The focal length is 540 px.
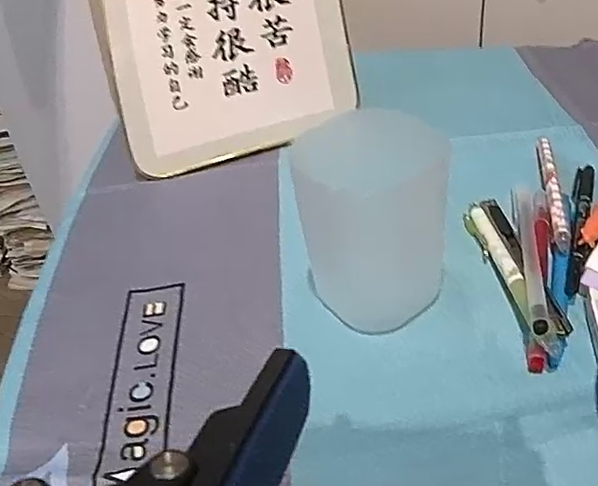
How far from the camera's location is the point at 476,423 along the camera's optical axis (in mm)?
231

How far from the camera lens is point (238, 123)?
16.37 inches

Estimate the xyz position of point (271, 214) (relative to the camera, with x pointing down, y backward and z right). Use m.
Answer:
(-0.019, -0.368, -0.019)

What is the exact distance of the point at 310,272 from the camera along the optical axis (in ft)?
1.062

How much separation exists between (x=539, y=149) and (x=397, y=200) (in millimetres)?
203

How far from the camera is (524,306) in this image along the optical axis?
0.264 m

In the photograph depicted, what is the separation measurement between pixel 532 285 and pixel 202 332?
184mm

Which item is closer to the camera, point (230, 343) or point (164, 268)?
point (230, 343)

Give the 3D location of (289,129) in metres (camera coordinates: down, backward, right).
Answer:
(-0.090, -0.424, -0.010)

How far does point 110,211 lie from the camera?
0.397 meters

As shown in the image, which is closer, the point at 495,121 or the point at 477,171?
the point at 477,171

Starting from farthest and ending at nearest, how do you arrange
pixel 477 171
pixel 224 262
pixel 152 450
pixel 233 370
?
pixel 477 171 → pixel 224 262 → pixel 233 370 → pixel 152 450

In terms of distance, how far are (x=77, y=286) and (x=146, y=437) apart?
5.20 inches

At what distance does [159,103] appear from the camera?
0.401m

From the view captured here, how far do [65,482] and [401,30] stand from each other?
66.9 cm

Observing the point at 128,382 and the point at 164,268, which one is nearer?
the point at 128,382

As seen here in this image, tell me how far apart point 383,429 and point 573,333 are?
4.55 inches

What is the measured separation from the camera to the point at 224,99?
1.344 feet

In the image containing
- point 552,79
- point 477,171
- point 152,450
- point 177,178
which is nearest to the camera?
point 152,450

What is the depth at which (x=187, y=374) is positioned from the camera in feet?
0.921

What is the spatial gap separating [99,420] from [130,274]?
0.351 feet

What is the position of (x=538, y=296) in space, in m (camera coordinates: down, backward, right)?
(0.028, -0.252, 0.120)

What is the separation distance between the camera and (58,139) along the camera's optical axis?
0.803m
